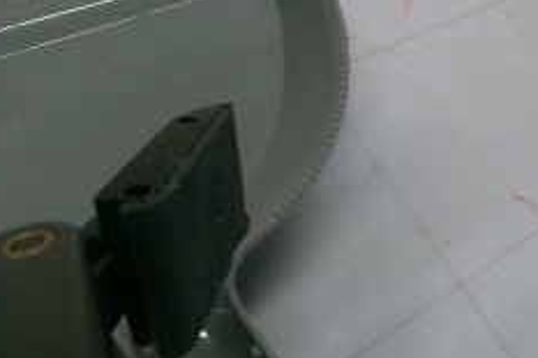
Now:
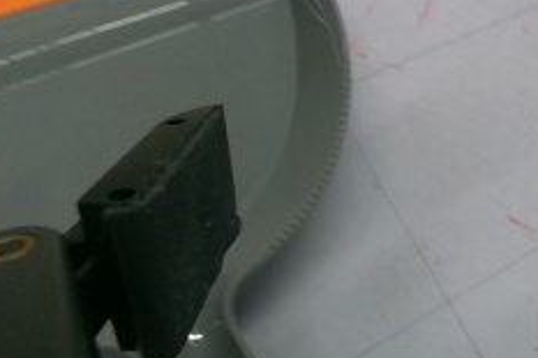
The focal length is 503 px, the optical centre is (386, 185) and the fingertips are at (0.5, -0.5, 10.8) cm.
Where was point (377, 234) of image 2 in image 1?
[379, 216]
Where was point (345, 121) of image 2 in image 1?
[343, 103]
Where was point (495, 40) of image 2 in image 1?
[482, 25]
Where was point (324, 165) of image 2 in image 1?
[320, 146]
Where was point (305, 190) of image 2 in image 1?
[300, 171]
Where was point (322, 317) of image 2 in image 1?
[328, 305]
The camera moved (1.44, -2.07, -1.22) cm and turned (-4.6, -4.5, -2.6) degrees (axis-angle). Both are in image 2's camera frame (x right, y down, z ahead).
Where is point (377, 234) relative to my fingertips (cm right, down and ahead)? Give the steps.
In image 1: (379, 216)
Lens distortion: small
Without the rotation = (379, 216) rotated by (4.6, 4.5, 2.6) degrees = (418, 176)
Disparity in y = 176 - 234 = -58 px
Pixels from centre = 176 - 185 = -9 px
Depth = (focal length * move down - pixels from centre * move ahead) / disparity = (503 * (-2.07) - (-9) * (-1.22)) / (-58) = (-1041.21 - 10.98) / (-58) = -1052.19 / (-58) = 18.1 cm
Right of the camera = (x - centre x) * depth / focal length = (377 - 386) * 18.1 / 503 = -0.3 cm
Down from the camera = (y - centre y) * depth / focal length = (234 - 185) * 18.1 / 503 = 1.8 cm
Offset = (right, down, depth) - fingertips = (-0.3, 1.8, 18.1) - (0.5, -0.5, 10.8) = (-0.8, 2.3, 7.3) cm
Is that point where the fingertips would close? no
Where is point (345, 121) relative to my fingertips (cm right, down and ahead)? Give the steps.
In image 1: (343, 103)
Lens distortion: small
Without the rotation = (343, 103) rotated by (4.6, 4.5, 2.6) degrees = (387, 60)
Disparity in y = 60 - 121 = -61 px
Pixels from centre = 60 - 185 = -125 px
Depth = (focal length * move down - pixels from centre * move ahead) / disparity = (503 * (-2.07) - (-125) * (-1.22)) / (-61) = (-1041.21 - 152.5) / (-61) = -1193.71 / (-61) = 19.6 cm
Right of the camera = (x - centre x) * depth / focal length = (345 - 386) * 19.6 / 503 = -1.6 cm
Down from the camera = (y - centre y) * depth / focal length = (121 - 185) * 19.6 / 503 = -2.5 cm
Offset = (right, down, depth) - fingertips = (-1.6, -2.5, 19.6) - (0.5, -0.5, 10.8) = (-2.1, -2.0, 8.8) cm
Is that point where the fingertips would close? no
